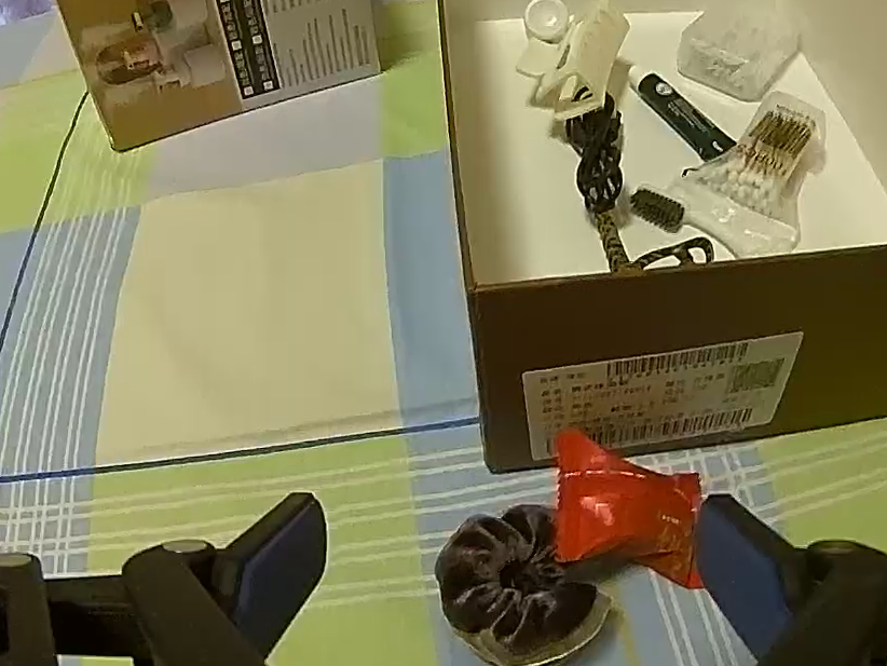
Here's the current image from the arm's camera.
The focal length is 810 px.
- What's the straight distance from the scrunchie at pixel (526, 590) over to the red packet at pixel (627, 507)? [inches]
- ~1.9 in
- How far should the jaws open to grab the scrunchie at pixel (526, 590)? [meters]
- ~0.043 m
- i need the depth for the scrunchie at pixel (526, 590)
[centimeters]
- ~26.1 cm
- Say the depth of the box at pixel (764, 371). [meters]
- ~0.287 m
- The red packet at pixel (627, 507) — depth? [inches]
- ~11.0 in
